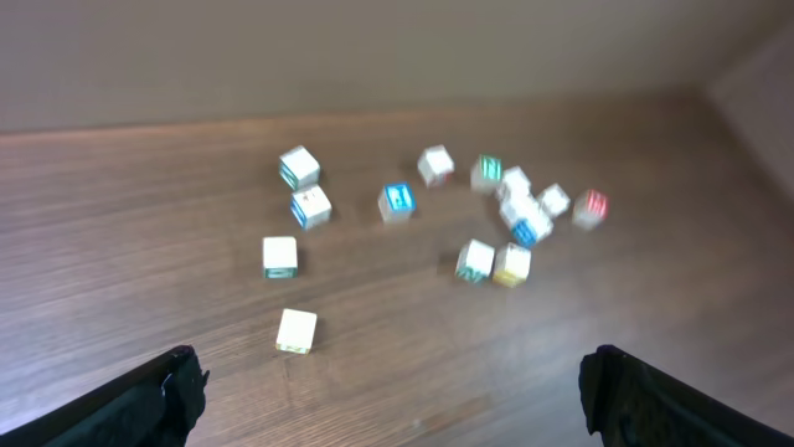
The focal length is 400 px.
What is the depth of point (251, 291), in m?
0.383
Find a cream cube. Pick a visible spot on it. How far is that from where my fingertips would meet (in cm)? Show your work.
Where the fingertips would meet: pixel (394, 366), depth ≈ 9.5 cm
Cream cube: pixel (299, 322), depth ≈ 35.5 cm
Forward = object depth - fingertip depth = 35.5 - 9.5 = 26.0 cm
Right of the fingertips ≈ -8.6 cm
Down from the fingertips ≈ 5.3 cm
Distance = √(forward² + right² + down²) = √(26.0² + (-8.6)² + 5.3²) = 27.9 cm
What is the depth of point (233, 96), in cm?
44.1
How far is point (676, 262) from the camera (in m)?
0.574
